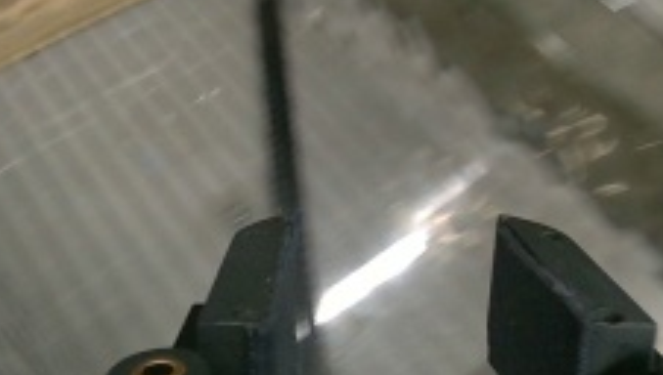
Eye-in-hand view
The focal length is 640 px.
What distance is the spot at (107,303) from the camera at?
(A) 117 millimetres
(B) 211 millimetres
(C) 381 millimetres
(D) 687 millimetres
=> B
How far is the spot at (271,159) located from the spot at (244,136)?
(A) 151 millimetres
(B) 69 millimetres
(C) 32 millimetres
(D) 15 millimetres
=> D
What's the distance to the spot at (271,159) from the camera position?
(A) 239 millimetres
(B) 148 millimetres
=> A
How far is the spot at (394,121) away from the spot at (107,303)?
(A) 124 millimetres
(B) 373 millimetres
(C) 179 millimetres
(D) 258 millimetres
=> A
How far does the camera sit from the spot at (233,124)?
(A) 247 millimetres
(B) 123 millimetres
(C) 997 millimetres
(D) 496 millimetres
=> A
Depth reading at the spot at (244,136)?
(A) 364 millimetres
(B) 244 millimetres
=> B
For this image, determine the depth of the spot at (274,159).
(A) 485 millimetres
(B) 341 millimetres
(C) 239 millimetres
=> C
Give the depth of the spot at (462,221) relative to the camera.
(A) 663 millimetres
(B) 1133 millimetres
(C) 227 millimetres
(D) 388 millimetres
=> C
